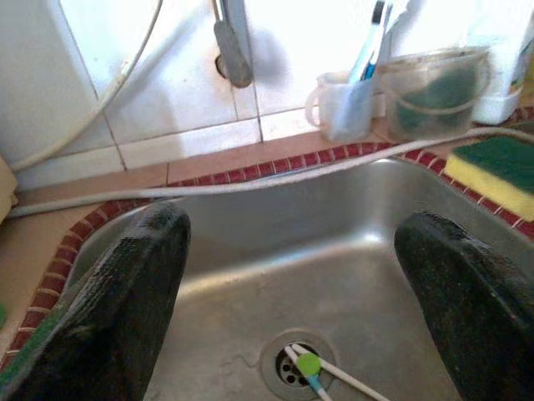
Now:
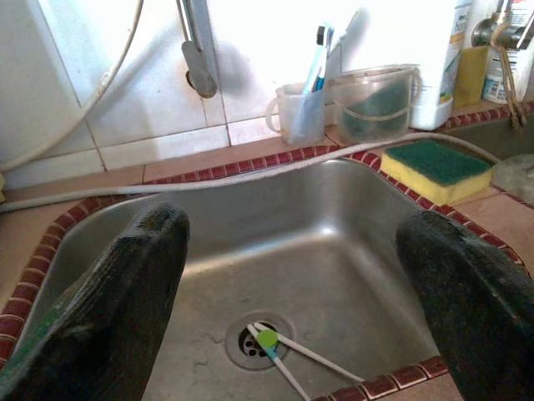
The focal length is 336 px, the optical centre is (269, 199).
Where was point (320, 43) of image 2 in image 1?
[376, 21]
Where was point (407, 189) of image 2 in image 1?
[481, 197]
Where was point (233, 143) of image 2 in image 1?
[265, 138]
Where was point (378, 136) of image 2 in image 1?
[437, 132]
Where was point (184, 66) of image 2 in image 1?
[214, 51]
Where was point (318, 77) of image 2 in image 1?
[369, 63]
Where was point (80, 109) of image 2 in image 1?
[97, 101]
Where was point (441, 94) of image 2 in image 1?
[513, 82]
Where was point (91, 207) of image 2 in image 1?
[110, 212]
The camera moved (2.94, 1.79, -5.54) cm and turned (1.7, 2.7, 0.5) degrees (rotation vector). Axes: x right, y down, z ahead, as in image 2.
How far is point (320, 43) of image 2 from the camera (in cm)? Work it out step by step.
Same point in image 1: (376, 21)
Lens distortion: small
Corrected for the turn = (376, 21) rotated by (-1.7, -2.7, -0.5) degrees = (356, 35)
Parallax in x = 356 - 320 = 36 px
Pixels from centre = 356 - 269 = 87 px
Depth = (focal length × move right - pixels from centre × move ahead) / parallax = (336 × 2.94 - 87 × (-5.54)) / 36 = (987.84 - (-481.98)) / 36 = 1469.82 / 36 = 40.8 cm
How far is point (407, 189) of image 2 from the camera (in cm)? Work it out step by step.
Same point in image 1: (481, 197)
Lens distortion: small
Corrected for the turn = (481, 197) rotated by (-1.7, -2.7, -0.5) degrees = (460, 205)
Parallax in x = 460 - 407 = 53 px
Pixels from centre = 460 - 269 = 191 px
Depth = (focal length × move right - pixels from centre × move ahead) / parallax = (336 × 2.94 - 191 × (-5.54)) / 53 = (987.84 - (-1058.14)) / 53 = 2045.98 / 53 = 38.6 cm
